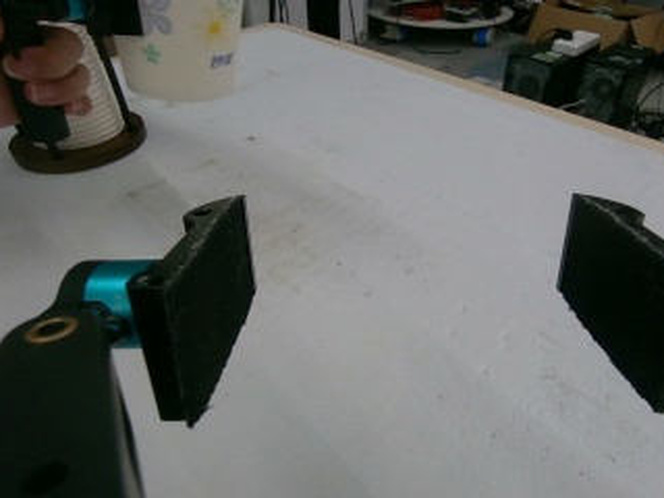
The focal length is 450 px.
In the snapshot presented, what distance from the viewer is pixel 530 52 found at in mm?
1461

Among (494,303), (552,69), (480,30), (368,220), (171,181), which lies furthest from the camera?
(480,30)

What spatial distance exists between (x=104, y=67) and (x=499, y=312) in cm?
36.6

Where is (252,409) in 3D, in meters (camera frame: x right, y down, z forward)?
(-0.036, 0.074, 0.213)

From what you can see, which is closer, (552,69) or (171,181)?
(171,181)

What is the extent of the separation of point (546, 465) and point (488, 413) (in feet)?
0.102

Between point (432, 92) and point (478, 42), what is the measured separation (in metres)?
2.782

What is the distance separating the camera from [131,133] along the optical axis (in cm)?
41.9

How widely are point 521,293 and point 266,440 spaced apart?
163 mm

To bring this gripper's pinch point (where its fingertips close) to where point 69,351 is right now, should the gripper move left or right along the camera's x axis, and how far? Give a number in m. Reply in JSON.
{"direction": "left", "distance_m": 0.054}

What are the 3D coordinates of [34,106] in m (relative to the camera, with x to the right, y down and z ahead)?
(-0.174, -0.084, 0.279)

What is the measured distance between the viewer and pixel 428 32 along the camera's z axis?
3097mm

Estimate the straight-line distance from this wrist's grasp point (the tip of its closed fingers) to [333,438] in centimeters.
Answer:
11.9

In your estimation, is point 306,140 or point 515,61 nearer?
point 306,140

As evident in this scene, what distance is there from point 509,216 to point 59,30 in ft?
1.002

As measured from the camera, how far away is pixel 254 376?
226 mm

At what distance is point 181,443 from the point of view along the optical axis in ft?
0.664

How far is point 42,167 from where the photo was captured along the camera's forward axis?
1.259 feet

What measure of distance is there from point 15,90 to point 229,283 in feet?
0.847

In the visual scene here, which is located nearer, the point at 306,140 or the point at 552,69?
the point at 306,140

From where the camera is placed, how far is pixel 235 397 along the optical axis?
0.218 metres

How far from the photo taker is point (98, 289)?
0.082m

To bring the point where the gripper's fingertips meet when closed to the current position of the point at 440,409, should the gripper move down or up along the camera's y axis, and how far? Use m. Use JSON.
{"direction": "down", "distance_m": 0.068}

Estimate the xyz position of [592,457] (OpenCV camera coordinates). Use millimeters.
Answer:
(112, 90, 184)

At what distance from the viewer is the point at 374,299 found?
0.261 m

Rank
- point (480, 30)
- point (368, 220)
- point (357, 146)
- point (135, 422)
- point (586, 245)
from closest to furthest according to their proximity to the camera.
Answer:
point (586, 245) < point (135, 422) < point (368, 220) < point (357, 146) < point (480, 30)

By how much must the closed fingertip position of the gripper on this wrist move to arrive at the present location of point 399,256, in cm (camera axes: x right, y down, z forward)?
(2.6, -0.2, 17.9)
